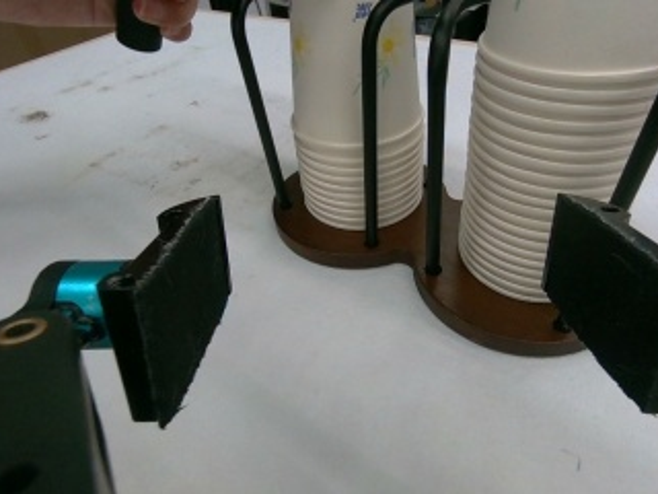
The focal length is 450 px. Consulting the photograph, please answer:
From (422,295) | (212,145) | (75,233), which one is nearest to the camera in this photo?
(422,295)

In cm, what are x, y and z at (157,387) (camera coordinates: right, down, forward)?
(-2.8, 2.3, 7.5)

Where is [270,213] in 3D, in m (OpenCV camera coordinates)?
(-0.037, -0.022, 0.291)

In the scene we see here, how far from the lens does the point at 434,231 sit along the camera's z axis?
204 mm

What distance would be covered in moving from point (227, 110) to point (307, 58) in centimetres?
23.6

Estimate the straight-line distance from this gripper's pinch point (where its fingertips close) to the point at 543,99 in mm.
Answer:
88

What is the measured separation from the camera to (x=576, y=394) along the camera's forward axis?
0.177 m

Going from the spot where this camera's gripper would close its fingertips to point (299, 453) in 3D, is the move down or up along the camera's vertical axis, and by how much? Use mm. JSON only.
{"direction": "down", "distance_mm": 74}

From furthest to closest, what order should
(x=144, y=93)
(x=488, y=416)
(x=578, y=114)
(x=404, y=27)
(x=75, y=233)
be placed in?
(x=144, y=93), (x=75, y=233), (x=404, y=27), (x=488, y=416), (x=578, y=114)

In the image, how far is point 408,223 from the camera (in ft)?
0.832

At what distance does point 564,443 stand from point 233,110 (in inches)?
14.56

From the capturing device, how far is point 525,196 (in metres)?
0.172

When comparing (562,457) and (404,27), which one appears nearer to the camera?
(562,457)

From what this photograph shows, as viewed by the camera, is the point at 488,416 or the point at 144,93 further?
the point at 144,93

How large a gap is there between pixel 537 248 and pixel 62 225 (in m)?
0.292

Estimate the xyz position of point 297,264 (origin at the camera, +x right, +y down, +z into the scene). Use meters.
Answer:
(-0.017, 0.010, 0.252)

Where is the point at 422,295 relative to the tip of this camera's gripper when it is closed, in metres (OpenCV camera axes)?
(0.032, 0.018, 0.109)

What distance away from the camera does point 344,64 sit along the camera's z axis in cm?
19.7

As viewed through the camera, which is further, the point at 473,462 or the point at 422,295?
the point at 422,295

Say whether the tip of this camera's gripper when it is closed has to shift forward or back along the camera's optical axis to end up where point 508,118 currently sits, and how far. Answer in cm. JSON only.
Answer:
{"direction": "forward", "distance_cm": 4.8}

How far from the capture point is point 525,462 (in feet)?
0.526

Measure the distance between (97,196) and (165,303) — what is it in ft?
0.940

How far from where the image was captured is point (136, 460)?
0.588 feet

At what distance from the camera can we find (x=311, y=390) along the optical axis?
193 mm

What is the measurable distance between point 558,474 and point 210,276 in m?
0.143

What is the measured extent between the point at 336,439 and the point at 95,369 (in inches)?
4.71

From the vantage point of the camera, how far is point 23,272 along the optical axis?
27.3 cm
